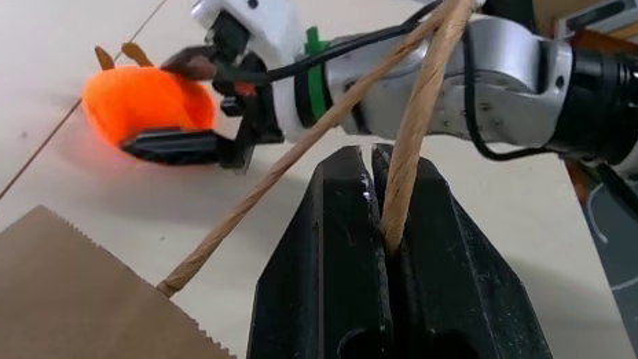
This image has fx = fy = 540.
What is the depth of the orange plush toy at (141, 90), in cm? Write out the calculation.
Real size ≈ 7.1 cm
Edge pixels: (83, 102), (190, 81)
Size in the image = √((190 − 83)² + (102 − 81)²) = 109 px
Distance = focal length × real size ÷ size in the image = 540 × 7.1 ÷ 109 = 35.2 cm
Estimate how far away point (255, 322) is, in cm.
6.1
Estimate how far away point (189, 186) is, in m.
0.35
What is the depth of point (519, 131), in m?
0.28
